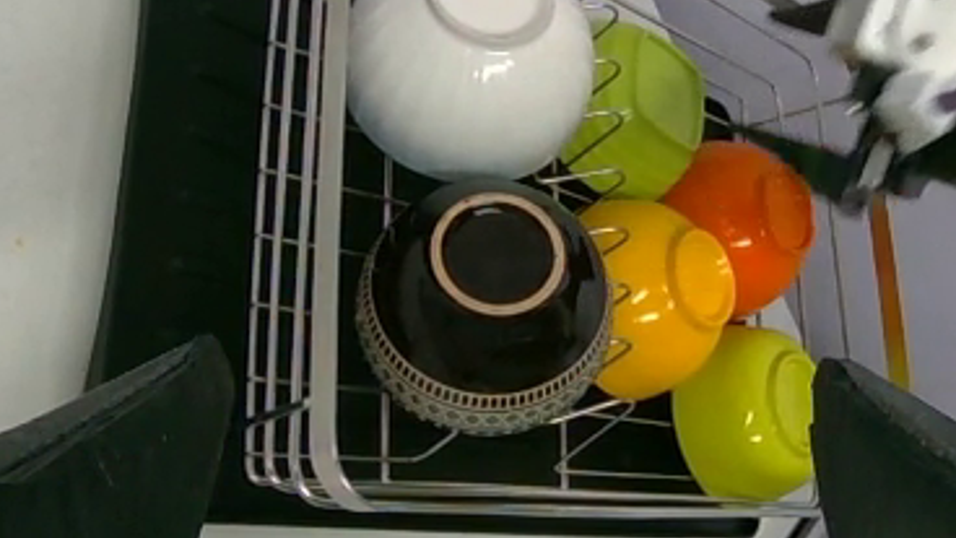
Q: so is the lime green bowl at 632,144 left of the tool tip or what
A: nope
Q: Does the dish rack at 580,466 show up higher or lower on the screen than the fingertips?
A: lower
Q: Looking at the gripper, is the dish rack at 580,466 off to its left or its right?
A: right
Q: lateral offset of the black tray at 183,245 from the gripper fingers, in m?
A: 0.150 metres left
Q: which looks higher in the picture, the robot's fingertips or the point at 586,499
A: the robot's fingertips
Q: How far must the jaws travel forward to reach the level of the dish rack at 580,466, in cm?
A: 16.7 centimetres
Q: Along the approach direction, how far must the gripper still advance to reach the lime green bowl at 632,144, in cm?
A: 31.1 centimetres
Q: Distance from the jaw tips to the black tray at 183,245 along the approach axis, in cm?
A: 18.4 centimetres
